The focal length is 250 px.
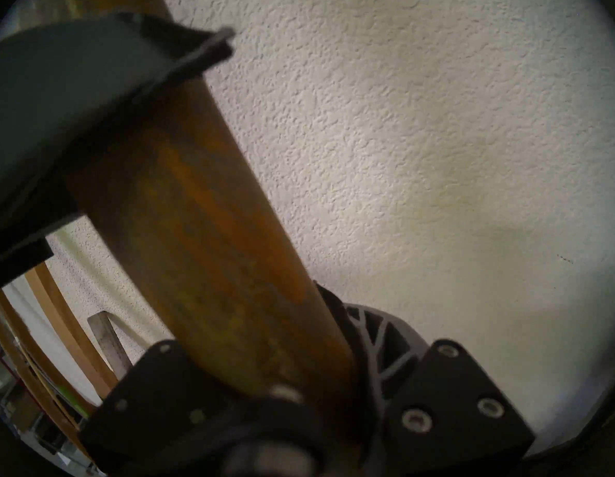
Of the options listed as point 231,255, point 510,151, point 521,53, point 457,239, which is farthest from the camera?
point 457,239

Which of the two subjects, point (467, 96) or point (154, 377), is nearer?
point (154, 377)

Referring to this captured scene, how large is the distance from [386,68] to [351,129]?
1.25 inches

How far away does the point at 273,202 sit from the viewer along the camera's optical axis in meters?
0.154

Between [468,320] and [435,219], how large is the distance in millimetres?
92

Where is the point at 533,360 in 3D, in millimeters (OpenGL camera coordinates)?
(202, -111, -186)

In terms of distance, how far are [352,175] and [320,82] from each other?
4.9 cm

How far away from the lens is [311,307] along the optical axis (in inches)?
2.65

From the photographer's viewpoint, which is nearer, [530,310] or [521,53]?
[521,53]

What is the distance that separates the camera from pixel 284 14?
100 millimetres

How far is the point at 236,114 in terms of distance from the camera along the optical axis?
12.9cm

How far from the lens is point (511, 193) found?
4.79 inches

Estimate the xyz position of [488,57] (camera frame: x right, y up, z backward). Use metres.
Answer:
(0.081, 0.080, -0.092)

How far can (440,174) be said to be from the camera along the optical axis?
12.5 centimetres

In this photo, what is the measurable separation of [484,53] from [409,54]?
34 mm

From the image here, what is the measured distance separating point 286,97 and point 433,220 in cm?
10.4

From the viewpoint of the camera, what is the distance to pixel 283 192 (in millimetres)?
149

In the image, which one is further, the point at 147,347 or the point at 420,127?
the point at 147,347

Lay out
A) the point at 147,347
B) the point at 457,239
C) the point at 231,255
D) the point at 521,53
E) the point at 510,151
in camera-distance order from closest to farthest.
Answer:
the point at 231,255 → the point at 521,53 → the point at 510,151 → the point at 457,239 → the point at 147,347

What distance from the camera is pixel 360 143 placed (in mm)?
125

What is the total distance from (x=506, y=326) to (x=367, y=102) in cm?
18.9

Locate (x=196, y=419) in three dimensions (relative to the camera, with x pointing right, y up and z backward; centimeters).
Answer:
(-2.7, -4.3, -5.4)

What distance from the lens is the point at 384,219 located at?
0.145m
